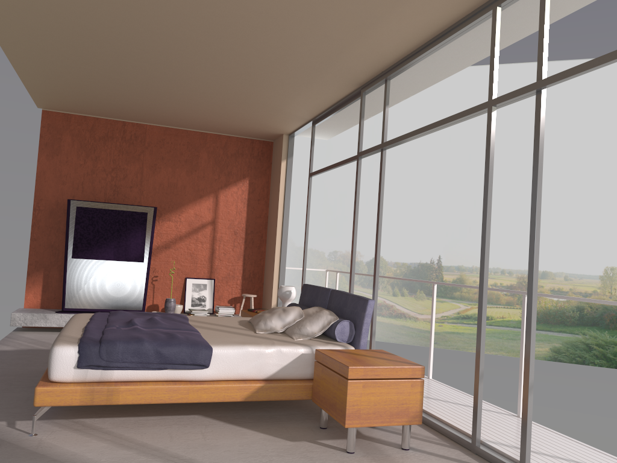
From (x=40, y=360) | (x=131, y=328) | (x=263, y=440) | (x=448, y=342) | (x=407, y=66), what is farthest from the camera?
(x=448, y=342)

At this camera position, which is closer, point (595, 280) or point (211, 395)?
point (211, 395)

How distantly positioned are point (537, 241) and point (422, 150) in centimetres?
2194

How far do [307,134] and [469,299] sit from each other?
17.2 m

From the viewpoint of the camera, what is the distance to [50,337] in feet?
22.7

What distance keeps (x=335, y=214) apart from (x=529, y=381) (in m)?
22.6

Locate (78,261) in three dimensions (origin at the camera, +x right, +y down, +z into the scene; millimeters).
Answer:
(-3210, 416, 7461)

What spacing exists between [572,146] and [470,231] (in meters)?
5.42

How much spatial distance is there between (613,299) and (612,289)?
1.34 ft

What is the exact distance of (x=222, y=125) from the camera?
8038mm

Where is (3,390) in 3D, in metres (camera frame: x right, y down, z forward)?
(-2.49, 1.30, 4.36)

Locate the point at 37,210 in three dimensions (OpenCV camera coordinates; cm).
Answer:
(-391, -31, 771)

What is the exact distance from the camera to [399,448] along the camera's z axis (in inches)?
142

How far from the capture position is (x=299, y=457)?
131 inches

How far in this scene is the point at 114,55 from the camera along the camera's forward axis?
5.40 meters

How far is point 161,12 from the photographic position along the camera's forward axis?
4.37m

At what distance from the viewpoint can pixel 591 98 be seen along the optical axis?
22258 mm

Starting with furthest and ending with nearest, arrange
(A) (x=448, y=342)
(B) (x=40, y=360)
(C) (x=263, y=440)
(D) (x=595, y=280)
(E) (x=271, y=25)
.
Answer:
(A) (x=448, y=342) → (D) (x=595, y=280) → (B) (x=40, y=360) → (E) (x=271, y=25) → (C) (x=263, y=440)

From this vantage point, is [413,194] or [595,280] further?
[413,194]

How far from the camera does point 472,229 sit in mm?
23539

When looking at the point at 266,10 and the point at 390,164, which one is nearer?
the point at 266,10

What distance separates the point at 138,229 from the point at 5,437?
4652mm

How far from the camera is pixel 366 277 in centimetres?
2504
